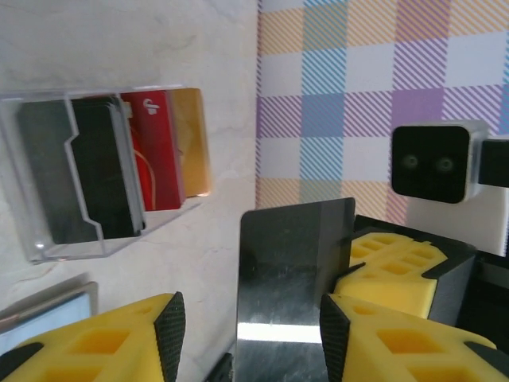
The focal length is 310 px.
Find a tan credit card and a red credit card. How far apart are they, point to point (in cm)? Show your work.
Tan credit card: at (186, 99), depth ≈ 22.8 cm
Red credit card: at (154, 138), depth ≈ 21.8 cm
Offset in the image plane ≈ 3.6 cm
Depth offset = 22.8 - 21.8 = 1.0 cm
Total distance = sqrt(offset in the image plane^2 + depth offset^2) = sqrt(3.6^2 + 1.0^2) = 3.7 cm
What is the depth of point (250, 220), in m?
0.090
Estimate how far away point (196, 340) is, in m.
0.419
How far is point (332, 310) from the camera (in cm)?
8.1
